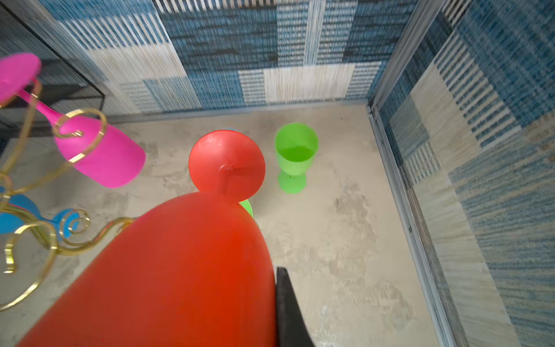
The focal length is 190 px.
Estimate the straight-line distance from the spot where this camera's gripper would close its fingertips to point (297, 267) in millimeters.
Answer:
374

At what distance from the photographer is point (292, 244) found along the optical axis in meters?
0.453

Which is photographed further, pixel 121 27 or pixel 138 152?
pixel 121 27

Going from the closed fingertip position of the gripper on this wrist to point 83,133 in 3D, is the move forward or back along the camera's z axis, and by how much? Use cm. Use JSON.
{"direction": "forward", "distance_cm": 17.5}

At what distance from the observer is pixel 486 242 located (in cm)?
33.6

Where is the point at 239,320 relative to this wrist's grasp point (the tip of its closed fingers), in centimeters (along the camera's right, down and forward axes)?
(-0.9, -1.1, -3.9)

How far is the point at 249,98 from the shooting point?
624 mm

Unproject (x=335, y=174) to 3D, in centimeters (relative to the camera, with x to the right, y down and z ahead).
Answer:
(16.1, 0.8, 51.9)

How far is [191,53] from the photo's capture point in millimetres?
490

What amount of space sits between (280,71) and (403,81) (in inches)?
13.06

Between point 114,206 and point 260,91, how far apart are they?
1.627 feet

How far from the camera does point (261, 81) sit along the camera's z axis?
574 millimetres

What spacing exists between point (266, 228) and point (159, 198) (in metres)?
0.288

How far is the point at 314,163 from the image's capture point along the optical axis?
1.753ft

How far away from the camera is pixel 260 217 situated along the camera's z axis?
48.0 centimetres

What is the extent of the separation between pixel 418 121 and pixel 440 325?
420 mm

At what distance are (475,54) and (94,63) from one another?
82.2 centimetres

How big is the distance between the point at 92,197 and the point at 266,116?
1.686ft

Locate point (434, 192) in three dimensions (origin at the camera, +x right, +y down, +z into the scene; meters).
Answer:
(0.364, 0.044, 0.444)

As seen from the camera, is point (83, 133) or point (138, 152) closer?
point (83, 133)

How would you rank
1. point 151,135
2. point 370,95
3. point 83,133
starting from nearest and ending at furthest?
point 83,133 → point 151,135 → point 370,95

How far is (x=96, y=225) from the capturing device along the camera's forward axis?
48.5 centimetres

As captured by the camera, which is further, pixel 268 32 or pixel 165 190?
pixel 165 190

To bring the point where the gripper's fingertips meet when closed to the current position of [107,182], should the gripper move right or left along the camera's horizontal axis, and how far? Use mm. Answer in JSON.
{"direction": "left", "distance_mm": 265}

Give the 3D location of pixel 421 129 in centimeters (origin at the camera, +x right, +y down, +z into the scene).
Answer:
(35.4, -9.3, 46.9)

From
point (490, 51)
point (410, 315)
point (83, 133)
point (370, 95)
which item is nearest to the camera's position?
point (83, 133)

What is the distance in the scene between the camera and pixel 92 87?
1.670 ft
